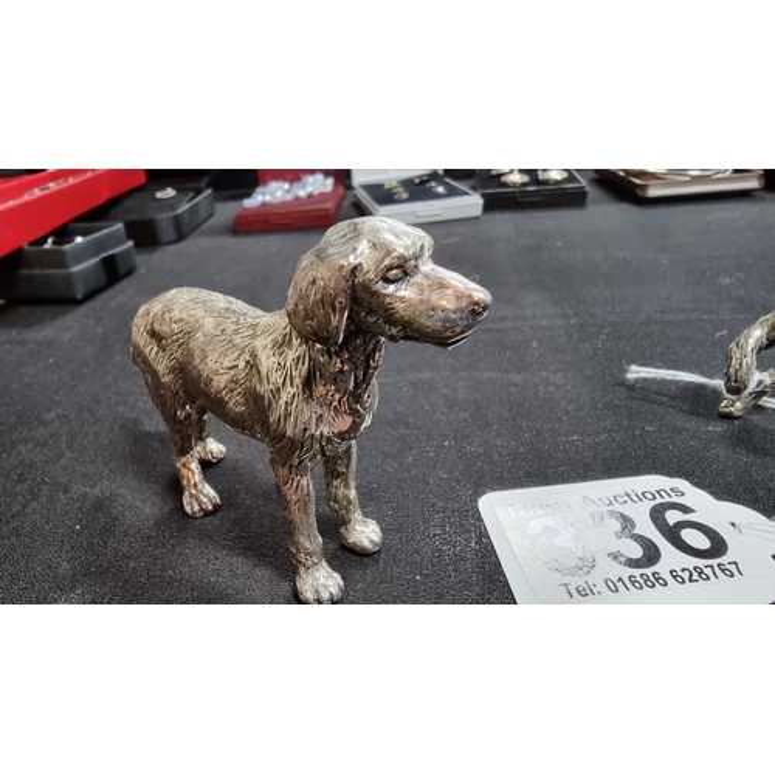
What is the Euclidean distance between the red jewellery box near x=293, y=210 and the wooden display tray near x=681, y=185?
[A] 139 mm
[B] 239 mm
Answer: [B]
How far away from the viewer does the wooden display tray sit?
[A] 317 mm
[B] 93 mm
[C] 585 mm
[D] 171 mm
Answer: [C]
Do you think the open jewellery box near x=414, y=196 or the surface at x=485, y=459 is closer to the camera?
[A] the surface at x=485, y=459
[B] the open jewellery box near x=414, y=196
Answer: [A]
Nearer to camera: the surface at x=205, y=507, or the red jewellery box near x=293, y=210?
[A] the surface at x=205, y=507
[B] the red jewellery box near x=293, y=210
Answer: [A]
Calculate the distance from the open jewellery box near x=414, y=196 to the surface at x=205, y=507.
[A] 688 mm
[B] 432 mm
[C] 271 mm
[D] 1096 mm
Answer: [C]
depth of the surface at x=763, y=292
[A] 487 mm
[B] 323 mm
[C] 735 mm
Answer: [A]
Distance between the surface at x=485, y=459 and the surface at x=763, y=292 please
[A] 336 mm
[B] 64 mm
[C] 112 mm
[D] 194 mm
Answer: [D]
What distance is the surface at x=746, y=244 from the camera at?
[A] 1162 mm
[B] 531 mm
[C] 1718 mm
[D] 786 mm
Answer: [B]
